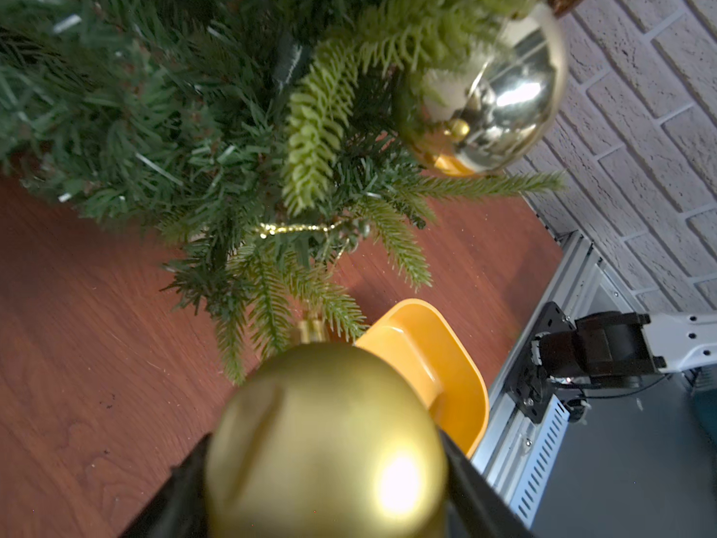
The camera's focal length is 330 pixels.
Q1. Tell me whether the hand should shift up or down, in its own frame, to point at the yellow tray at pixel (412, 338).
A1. down

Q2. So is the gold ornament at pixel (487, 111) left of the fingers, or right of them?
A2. right

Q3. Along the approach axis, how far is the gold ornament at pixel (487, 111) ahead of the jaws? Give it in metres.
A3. 0.050 m

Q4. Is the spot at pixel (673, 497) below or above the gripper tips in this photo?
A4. below

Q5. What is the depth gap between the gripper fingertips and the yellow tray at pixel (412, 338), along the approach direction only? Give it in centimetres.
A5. 27.5 cm

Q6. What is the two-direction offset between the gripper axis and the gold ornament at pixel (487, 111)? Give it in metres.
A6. 0.051 m to the right, 0.079 m up

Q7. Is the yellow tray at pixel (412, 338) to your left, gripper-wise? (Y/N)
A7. N

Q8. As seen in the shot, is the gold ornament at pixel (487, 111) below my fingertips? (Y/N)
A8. N

